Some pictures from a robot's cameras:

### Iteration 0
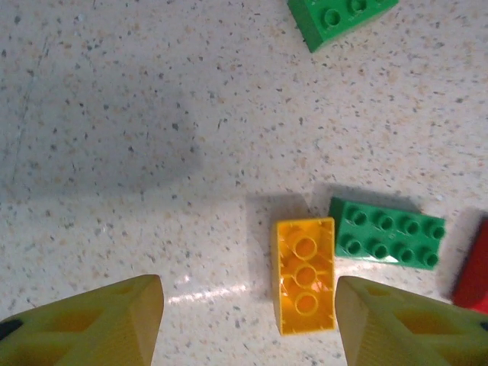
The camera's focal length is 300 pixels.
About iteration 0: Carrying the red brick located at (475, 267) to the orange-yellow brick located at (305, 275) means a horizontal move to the left in the frame.

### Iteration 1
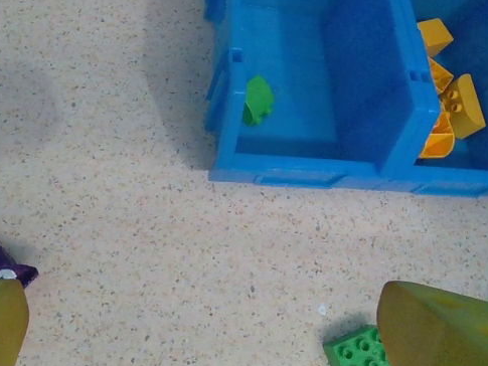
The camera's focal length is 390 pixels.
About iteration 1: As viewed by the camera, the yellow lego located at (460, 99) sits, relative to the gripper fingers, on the right.
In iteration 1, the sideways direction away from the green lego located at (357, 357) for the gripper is left.
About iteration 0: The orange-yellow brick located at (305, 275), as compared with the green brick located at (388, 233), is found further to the left in the image.
